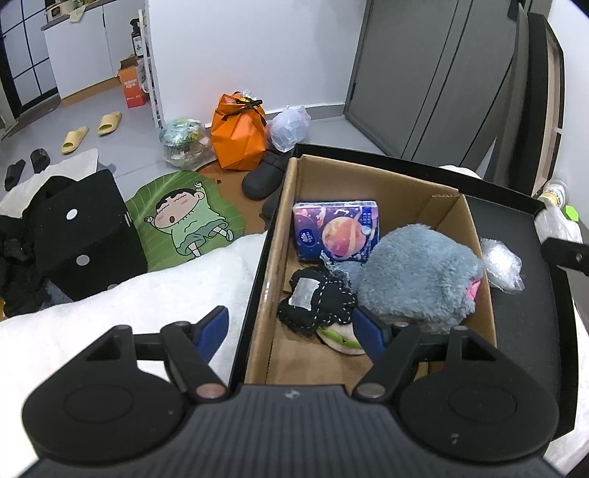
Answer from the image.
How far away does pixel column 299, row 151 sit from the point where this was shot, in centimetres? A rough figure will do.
The depth is 34 centimetres.
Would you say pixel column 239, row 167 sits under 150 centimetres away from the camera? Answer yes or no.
Yes
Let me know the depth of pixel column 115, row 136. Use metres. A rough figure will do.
It's 1.11 metres away.
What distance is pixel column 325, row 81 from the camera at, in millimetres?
1139 millimetres from the camera.
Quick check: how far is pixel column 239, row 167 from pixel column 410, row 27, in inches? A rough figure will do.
My estimate is 35 inches.
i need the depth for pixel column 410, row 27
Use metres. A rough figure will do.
Around 0.74 metres.
